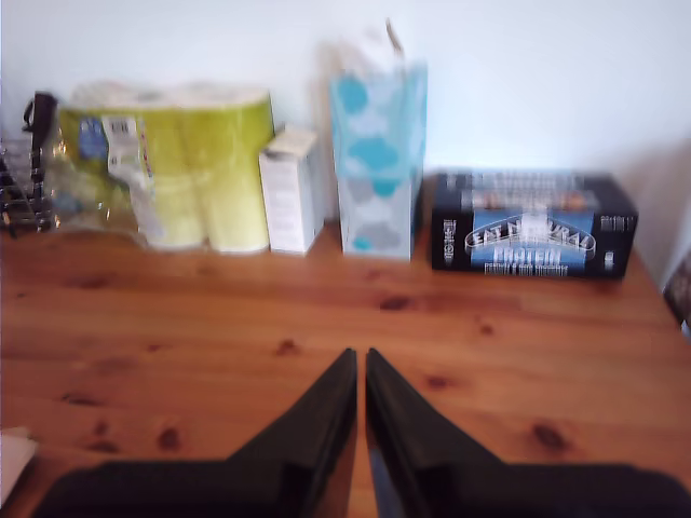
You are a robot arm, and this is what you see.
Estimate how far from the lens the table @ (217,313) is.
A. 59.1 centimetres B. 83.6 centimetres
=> A.
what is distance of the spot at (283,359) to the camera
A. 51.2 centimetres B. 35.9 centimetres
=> A.
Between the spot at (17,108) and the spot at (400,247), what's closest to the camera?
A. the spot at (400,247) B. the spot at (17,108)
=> A.
